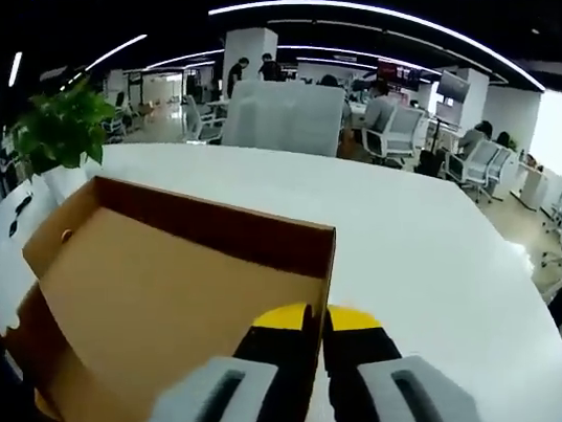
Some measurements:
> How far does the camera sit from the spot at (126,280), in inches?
6.5 inches
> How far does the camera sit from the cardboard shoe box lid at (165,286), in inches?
6.3 inches
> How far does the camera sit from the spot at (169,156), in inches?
27.8 inches
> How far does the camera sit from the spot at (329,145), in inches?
29.4 inches
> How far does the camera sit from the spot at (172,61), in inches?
171.0 inches
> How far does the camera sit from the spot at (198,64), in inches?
179.0 inches
